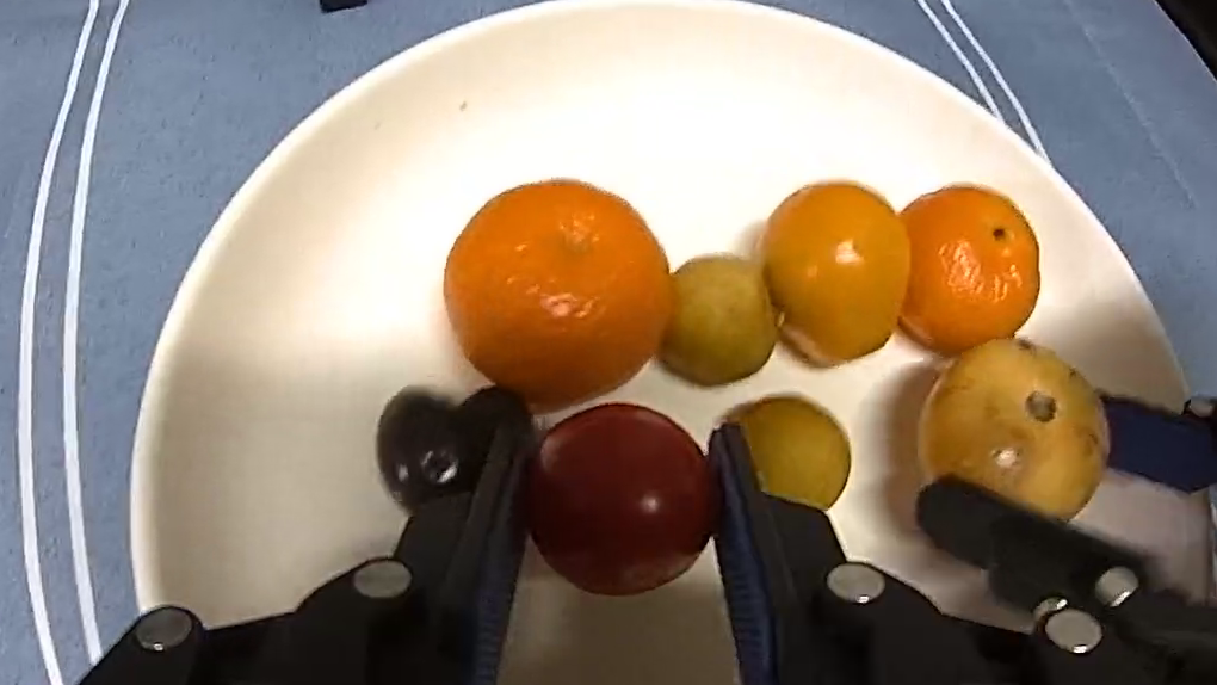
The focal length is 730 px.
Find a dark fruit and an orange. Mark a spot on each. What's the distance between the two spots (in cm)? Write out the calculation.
Dark fruit: at (621, 503), depth ≈ 10.4 cm
Orange: at (555, 277), depth ≈ 13.3 cm
Offset across the image ≈ 3.5 cm
Depth offset = 13.3 − 10.4 = 2.9 cm
Straight-line distance = √(offset across the image² + depth offset²) = √(3.5² + 2.9²) = 4.5 cm
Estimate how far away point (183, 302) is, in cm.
12.5
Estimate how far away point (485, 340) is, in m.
0.13
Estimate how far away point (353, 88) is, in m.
0.16
